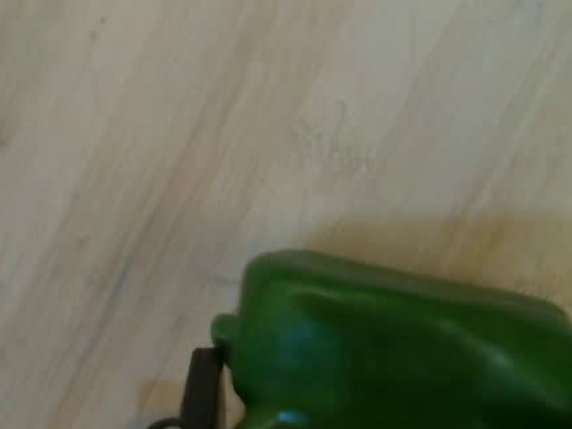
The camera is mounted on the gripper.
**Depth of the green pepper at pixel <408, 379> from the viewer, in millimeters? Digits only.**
158

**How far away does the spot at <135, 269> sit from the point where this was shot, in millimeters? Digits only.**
238

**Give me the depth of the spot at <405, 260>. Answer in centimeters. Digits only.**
22.4

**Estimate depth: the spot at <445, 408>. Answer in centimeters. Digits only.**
15.7

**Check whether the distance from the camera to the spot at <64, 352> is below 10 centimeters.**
nope

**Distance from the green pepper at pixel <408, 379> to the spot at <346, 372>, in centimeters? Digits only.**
1.2

